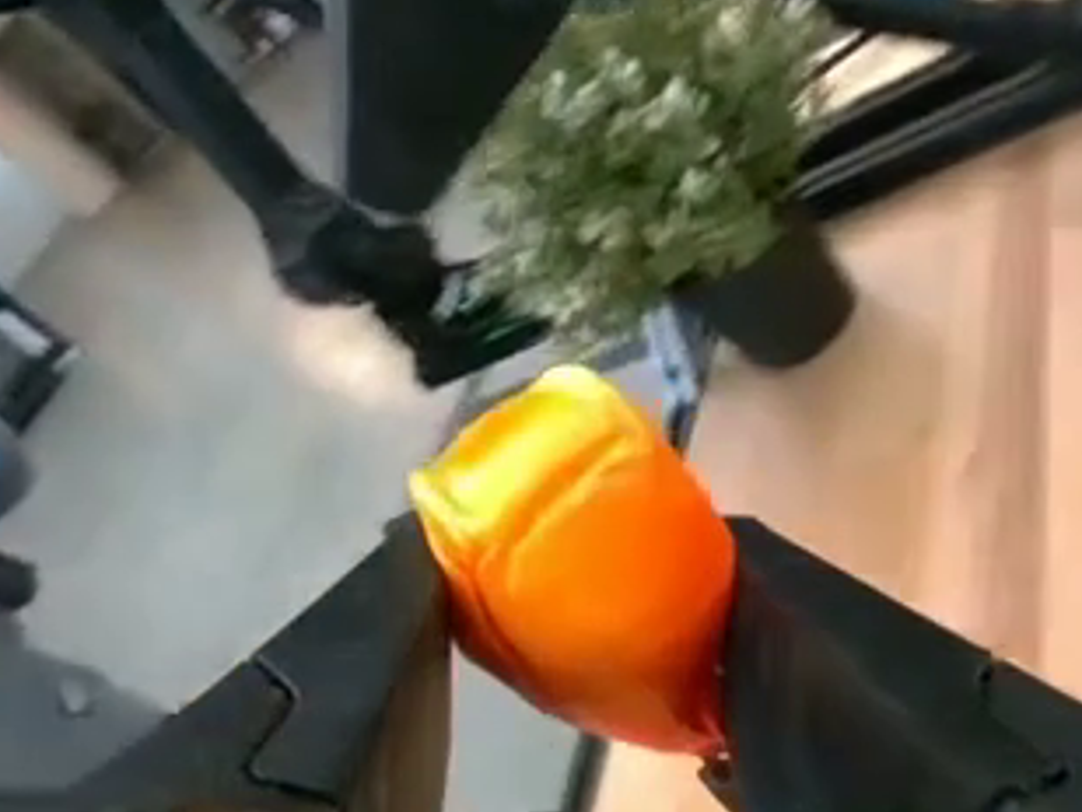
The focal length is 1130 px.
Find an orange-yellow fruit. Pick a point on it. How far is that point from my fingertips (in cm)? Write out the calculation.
Where the fingertips would meet: at (575, 562), depth ≈ 10.9 cm
Orange-yellow fruit: at (572, 547), depth ≈ 9.1 cm
Ahead = object depth - fingertip depth = 9.1 - 10.9 = -1.8 cm
Right of the fingertips ≈ -0.2 cm
Down from the fingertips ≈ -0.4 cm
Distance = √(ahead² + right² + down²) = √((-1.8)² + (-0.2)² + (-0.4)²) = 1.9 cm
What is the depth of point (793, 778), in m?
0.08
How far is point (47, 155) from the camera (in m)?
5.59
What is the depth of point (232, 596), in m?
3.11
